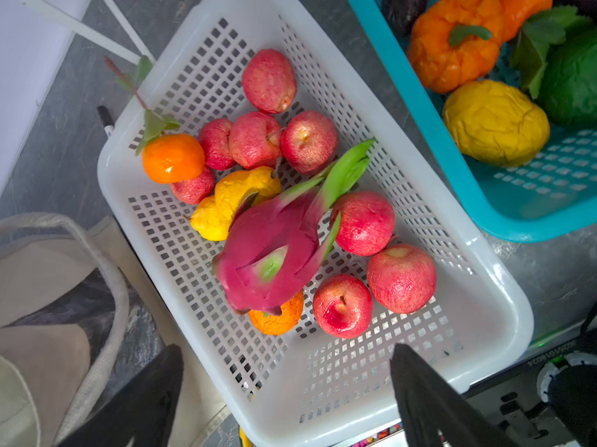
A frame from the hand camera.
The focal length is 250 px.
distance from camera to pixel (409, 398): 0.09 metres
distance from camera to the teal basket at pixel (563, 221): 0.16 metres
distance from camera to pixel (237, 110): 0.30 metres
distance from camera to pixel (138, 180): 0.30 metres
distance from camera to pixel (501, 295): 0.17 metres
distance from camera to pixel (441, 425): 0.07 metres
